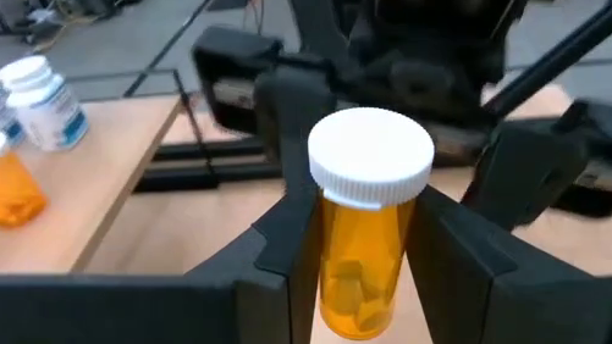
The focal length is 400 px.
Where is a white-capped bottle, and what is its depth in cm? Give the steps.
Pixel: (42, 99)
Opposite edges: (15, 61), (71, 146)
Size in the image = sqrt((71 - 15)^2 + (146 - 61)^2) = 102 px
Real size ≈ 9.2 cm
Depth = focal length * real size / size in the image = 400 * 9.2 / 102 = 36.1 cm
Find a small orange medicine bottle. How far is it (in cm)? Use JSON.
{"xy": [370, 145], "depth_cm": 7.8}
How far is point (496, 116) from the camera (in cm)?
15.3
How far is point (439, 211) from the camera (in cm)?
8.2
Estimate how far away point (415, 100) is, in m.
0.153
